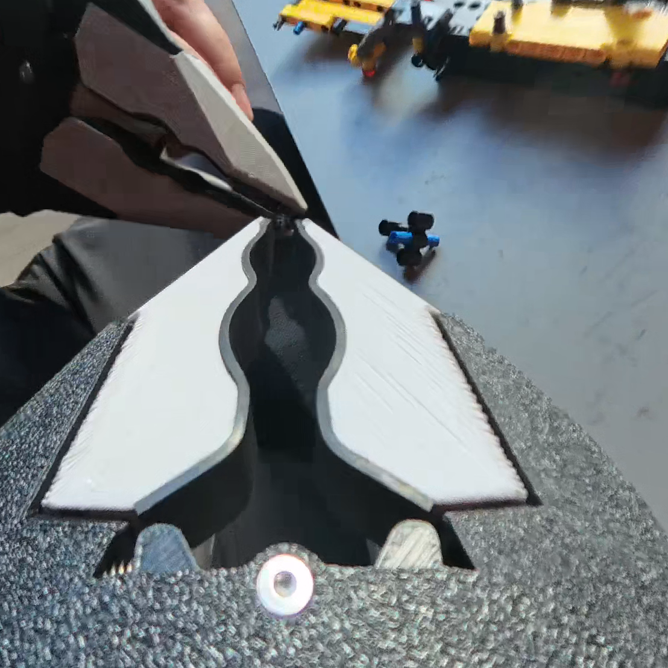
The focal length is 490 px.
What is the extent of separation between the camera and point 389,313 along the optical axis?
0.326ft

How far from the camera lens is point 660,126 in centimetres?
20.1

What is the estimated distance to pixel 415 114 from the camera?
243 millimetres

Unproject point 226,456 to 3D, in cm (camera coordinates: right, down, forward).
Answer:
(-1.6, 1.7, 7.0)

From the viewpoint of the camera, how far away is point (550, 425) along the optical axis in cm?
8.0

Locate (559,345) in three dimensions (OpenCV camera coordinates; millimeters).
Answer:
(78, 2, 181)

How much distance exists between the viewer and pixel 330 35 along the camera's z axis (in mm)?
289

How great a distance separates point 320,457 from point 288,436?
20.3cm

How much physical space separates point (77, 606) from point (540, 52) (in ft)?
0.766

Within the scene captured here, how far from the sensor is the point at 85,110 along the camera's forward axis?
170 mm

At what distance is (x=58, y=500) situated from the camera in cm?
6.4

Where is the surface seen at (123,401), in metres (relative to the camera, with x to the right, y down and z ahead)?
(-0.034, 0.010, 0.077)

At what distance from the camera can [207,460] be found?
7.0 cm

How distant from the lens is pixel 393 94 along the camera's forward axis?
0.827ft

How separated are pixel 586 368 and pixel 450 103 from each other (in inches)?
5.67
